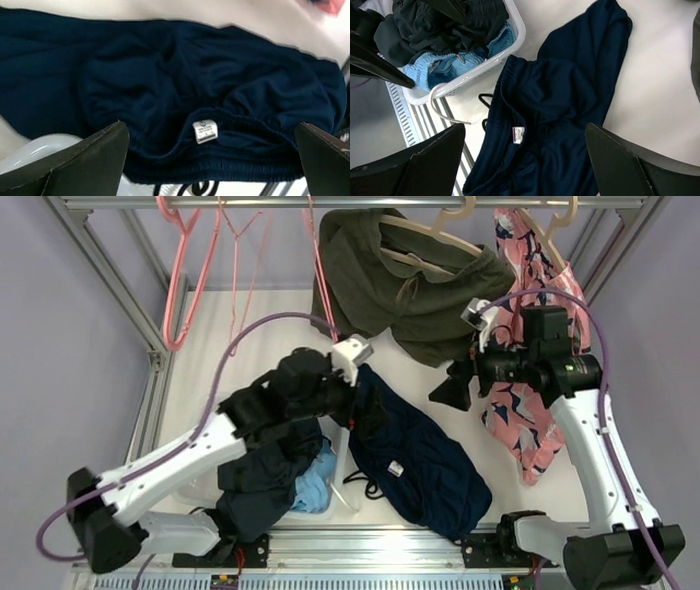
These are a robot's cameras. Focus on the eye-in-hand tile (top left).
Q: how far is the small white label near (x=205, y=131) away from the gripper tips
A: 23 centimeters
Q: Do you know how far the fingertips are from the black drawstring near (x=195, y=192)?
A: 25 centimeters
